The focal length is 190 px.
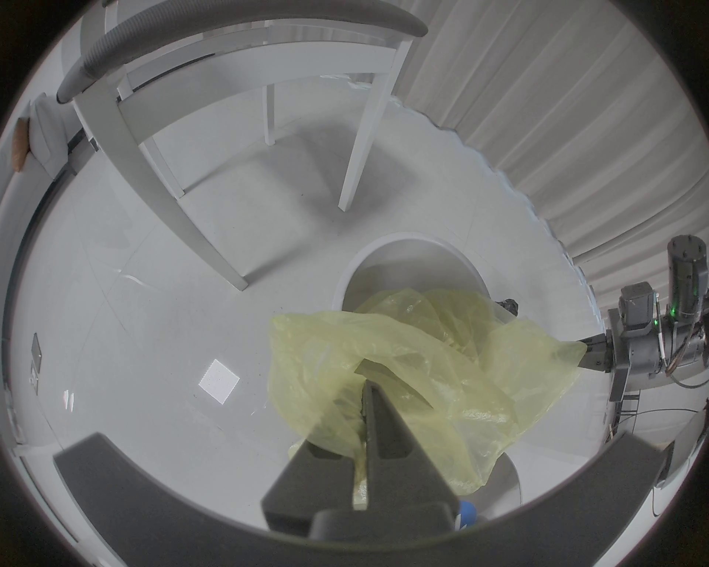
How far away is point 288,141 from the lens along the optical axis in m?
0.545

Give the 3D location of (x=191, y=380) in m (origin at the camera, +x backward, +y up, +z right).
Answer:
(-0.307, -0.204, -0.352)

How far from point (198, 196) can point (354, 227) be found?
1.518 feet

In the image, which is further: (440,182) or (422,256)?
(440,182)

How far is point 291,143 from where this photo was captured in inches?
21.48

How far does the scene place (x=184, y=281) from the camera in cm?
35.8

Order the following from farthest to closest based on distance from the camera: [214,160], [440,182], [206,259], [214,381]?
[440,182] → [214,160] → [214,381] → [206,259]

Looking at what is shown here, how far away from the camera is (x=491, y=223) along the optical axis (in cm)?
68.2

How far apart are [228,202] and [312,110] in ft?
1.947

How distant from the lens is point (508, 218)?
2.435ft

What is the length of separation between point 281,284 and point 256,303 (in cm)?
6.8

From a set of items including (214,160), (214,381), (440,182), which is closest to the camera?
(214,381)

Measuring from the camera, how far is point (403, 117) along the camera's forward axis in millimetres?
786

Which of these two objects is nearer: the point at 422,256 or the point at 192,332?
the point at 422,256

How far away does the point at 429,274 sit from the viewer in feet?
0.962

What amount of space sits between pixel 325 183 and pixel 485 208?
2.219ft

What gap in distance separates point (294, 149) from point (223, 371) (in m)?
0.670

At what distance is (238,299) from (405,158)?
0.750m

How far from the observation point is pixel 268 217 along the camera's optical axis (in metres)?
0.451

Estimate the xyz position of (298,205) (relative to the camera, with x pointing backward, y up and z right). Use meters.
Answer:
(-0.482, 0.215, -0.151)

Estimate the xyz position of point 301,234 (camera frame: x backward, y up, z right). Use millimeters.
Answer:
(-460, 126, -134)

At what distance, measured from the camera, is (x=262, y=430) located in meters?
0.317
